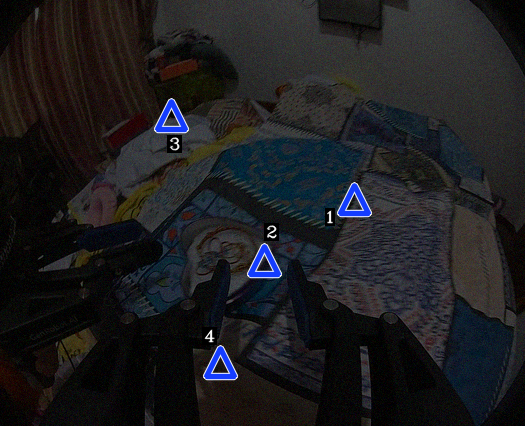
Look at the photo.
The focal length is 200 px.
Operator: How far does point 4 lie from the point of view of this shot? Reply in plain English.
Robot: Relative to the camera, point 4 sits at a depth of 11.7 cm.
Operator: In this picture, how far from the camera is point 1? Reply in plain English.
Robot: Relative to the camera, point 1 sits at a depth of 26.4 cm.
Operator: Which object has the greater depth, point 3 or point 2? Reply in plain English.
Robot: Comparing how far point 3 and point 2 are from the camera, the farther is point 3.
